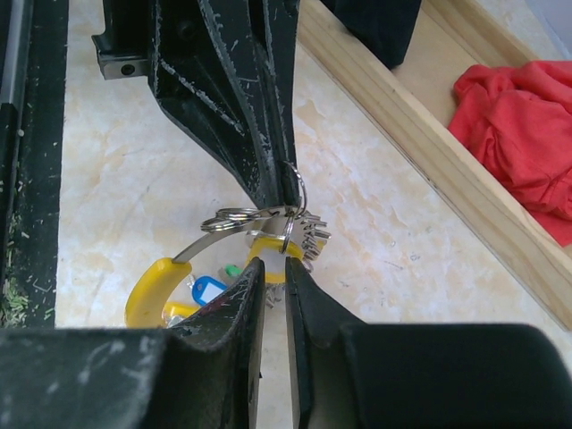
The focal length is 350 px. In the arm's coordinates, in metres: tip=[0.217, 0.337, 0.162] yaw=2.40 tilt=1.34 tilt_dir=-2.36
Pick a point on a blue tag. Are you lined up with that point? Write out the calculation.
Blue tag: at (207, 288)
Where the gripper would land, going straight down: (275, 267)
Offset right in the picture ≈ -0.024 m
Offset up in the picture ≈ 0.024 m (measured parallel to the ground, though from here the point appears below the landing spot)
Picture right, in the arm's axes = (cos(yaw), sin(yaw)) = (cos(2.40), sin(2.40)) = (-0.737, 0.675)
Picture up, in the arm's axes = (-sin(yaw), cos(yaw)) = (-0.675, -0.737)
Move = offset right · picture right + offset up · picture up = -0.024 · (-0.737, 0.675) + 0.024 · (-0.675, -0.737) = (0.001, -0.034) m
Target = tip + move = (0.217, 0.337) + (0.001, -0.034) = (0.218, 0.303) m
Length of the move = √(0.001² + (-0.034)²) = 0.034 m
Lined up (within 0.02 m)? 0.034 ≥ 0.02, so no
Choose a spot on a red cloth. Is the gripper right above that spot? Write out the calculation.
Red cloth: at (511, 121)
Where the gripper would land, going straight down: (275, 267)
Offset right in the picture ≈ 0.253 m
Offset up in the picture ≈ 0.193 m
Picture right, in the arm's axes = (cos(yaw), sin(yaw)) = (cos(2.40), sin(2.40)) = (-0.737, 0.675)
Picture up, in the arm's axes = (-sin(yaw), cos(yaw)) = (-0.675, -0.737)
Move = offset right · picture right + offset up · picture up = 0.253 · (-0.737, 0.675) + 0.193 · (-0.675, -0.737) = (-0.317, 0.029) m
Target = tip + move = (0.217, 0.337) + (-0.317, 0.029) = (-0.100, 0.366) m
Length of the move = √((-0.317)² + 0.029²) = 0.318 m
Lined up (within 0.02 m)? 0.318 ≥ 0.02, so no
